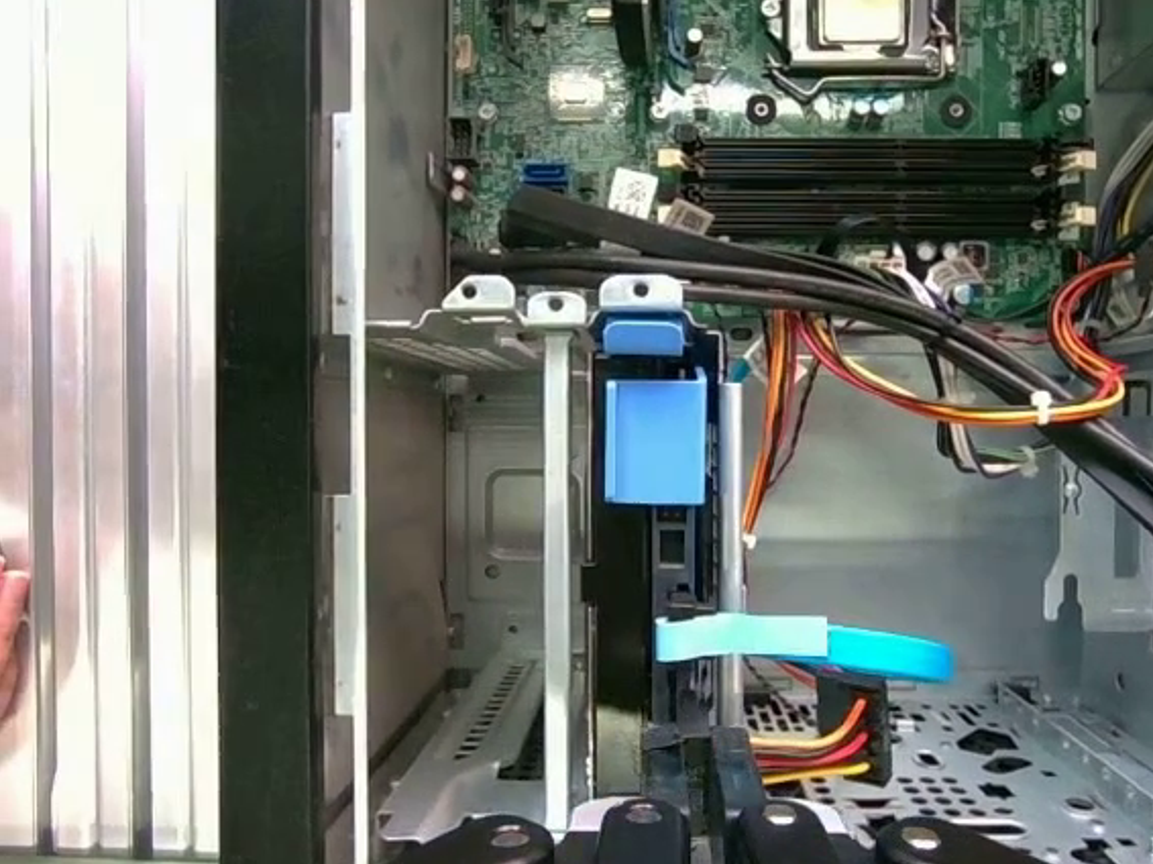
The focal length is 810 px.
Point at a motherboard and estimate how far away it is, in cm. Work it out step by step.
Position in the image: (762, 94)
Endpoints: (451, 131), (1084, 131)
Span in the image = 1084 - 451 = 633 px
True span ≈ 24.2 cm
Depth = focal length × true span / span in the image = 810 × 24.2 / 633 = 31.0 cm
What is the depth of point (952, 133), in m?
0.307
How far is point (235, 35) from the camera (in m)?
0.152
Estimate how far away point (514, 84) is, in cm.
30.8
